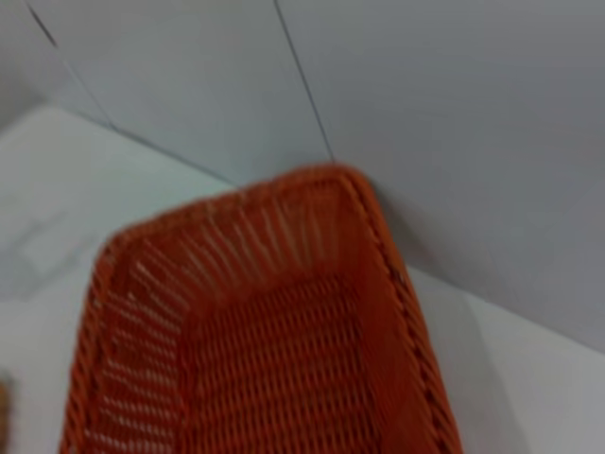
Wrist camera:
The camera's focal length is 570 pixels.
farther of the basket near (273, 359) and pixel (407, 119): the basket near (273, 359)
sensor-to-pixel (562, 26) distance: 21 cm
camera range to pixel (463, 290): 42 cm
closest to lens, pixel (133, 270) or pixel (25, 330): pixel (133, 270)
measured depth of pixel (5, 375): 50 cm
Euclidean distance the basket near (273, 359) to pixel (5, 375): 25 cm
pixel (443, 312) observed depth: 42 cm
